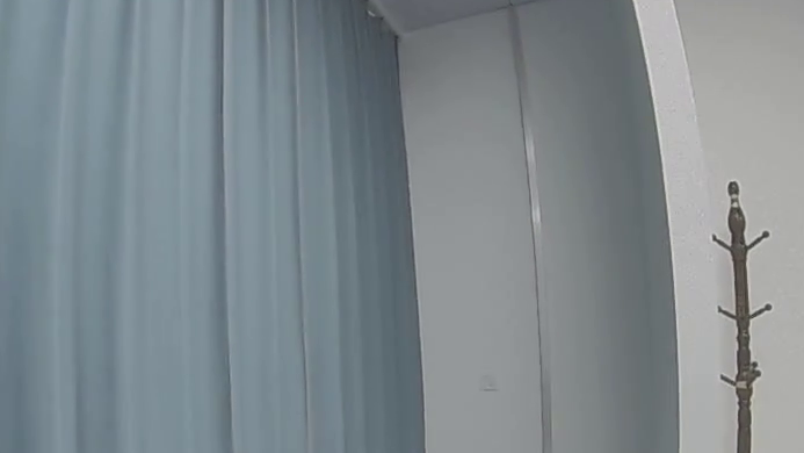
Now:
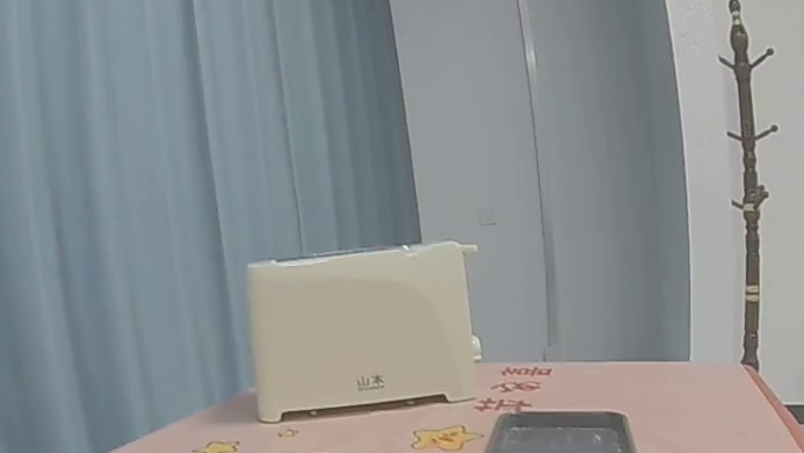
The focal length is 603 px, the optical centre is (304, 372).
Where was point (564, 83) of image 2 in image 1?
[568, 256]
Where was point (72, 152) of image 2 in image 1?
[99, 323]
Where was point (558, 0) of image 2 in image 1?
[566, 176]
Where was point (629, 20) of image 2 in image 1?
[632, 197]
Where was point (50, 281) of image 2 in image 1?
[67, 447]
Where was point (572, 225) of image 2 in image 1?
[570, 394]
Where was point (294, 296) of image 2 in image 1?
out of view
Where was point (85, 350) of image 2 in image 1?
out of view
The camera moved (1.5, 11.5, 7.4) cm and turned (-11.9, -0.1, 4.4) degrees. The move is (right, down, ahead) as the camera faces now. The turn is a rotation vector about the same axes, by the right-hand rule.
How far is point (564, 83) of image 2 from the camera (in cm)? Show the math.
Same point in image 1: (568, 256)
Lens distortion: too large to triangulate
Depth ≈ 242.4 cm
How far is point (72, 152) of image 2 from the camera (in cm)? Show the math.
Same point in image 1: (99, 323)
Lens distortion: too large to triangulate
Depth ≈ 113.0 cm
